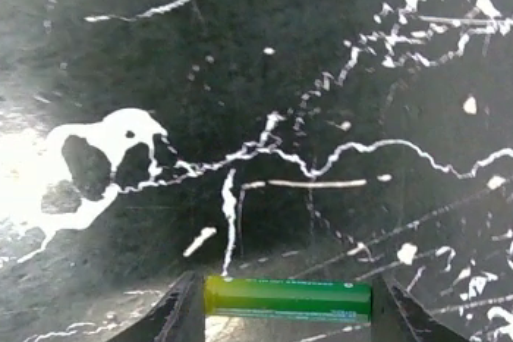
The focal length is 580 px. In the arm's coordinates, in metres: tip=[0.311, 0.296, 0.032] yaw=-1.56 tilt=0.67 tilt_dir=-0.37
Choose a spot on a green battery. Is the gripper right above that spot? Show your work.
Green battery: pixel (345, 303)
Spot straight below the gripper: (293, 289)
Error right in the image ≈ 0.011 m
Error up in the image ≈ -0.001 m
Image right, in the arm's axes = (cos(yaw), sin(yaw)) = (cos(-1.56), sin(-1.56)) = (0.011, -1.000)
Image up, in the arm's axes = (-sin(yaw), cos(yaw)) = (1.000, 0.011)
Move = error right * image right + error up * image up = 0.011 * (0.011, -1.000) + (-0.001) * (1.000, 0.011) = (-0.001, -0.011) m
Goal = tip + move = (0.311, 0.296) + (-0.001, -0.011) = (0.310, 0.285) m
Distance to move = sqrt((-0.001)^2 + (-0.011)^2) = 0.011 m
Lined up (within 0.02 m)? 0.011 < 0.02, so yes
